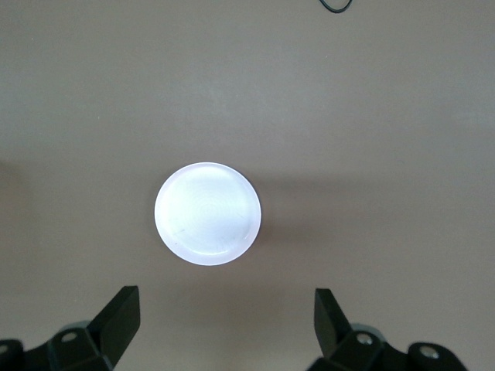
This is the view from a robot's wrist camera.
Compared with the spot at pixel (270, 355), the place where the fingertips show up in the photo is higher.
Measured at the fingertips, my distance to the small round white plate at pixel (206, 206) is 14.9 inches.
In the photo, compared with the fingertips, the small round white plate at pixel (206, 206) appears higher.
